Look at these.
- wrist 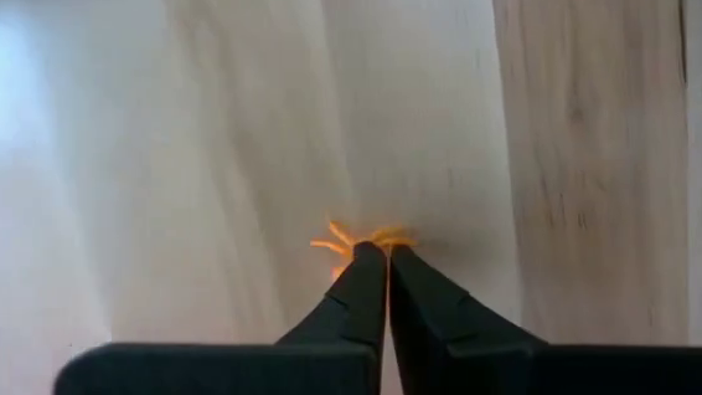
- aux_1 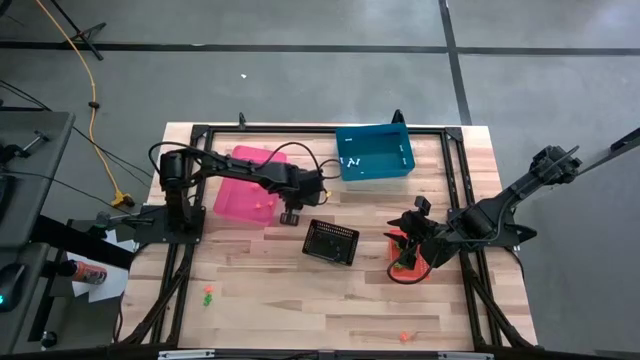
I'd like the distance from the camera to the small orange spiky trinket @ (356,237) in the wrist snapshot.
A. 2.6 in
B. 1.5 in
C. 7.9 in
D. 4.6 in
D
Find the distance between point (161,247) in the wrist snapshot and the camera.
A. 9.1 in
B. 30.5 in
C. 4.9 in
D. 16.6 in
C
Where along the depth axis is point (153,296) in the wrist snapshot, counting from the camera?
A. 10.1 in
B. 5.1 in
B
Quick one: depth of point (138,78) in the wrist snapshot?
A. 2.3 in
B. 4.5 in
B
